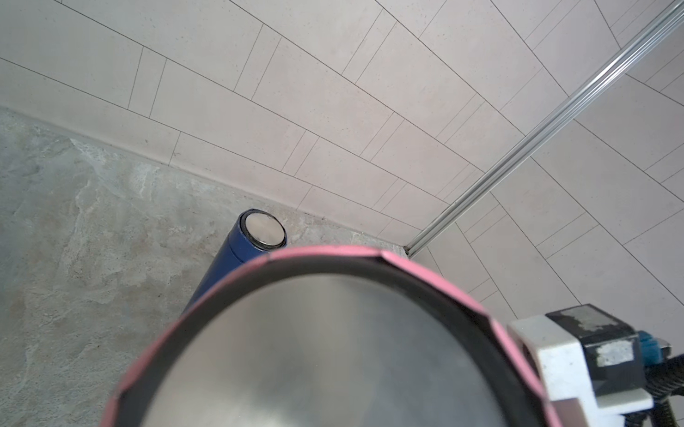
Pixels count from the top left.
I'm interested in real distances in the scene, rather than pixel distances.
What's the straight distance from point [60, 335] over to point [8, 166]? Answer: 268 mm
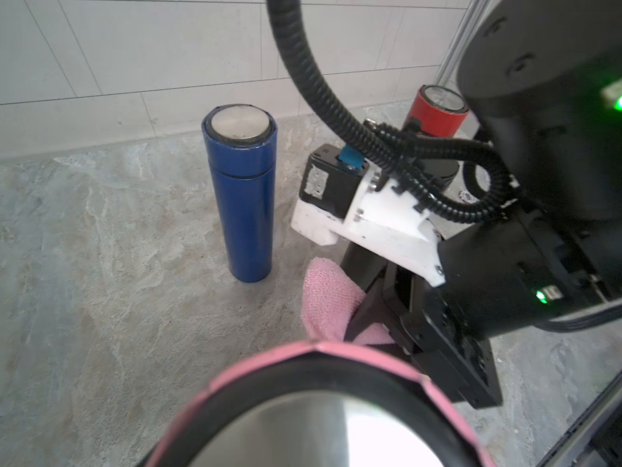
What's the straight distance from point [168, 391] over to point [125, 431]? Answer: 49 mm
